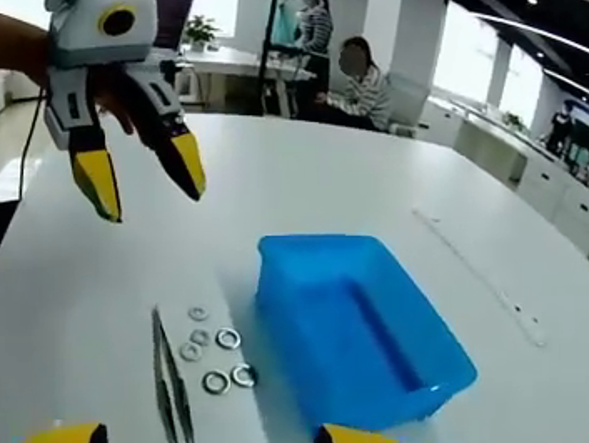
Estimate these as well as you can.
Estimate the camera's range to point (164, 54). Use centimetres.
Approx. 81.0 centimetres
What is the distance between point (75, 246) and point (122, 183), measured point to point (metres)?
Approx. 0.152 metres
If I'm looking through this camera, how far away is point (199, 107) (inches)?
Approx. 125.6 inches
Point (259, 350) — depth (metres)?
Approx. 0.252 metres
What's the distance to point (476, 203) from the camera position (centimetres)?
Approx. 71.2 centimetres
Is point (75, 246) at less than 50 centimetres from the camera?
Yep
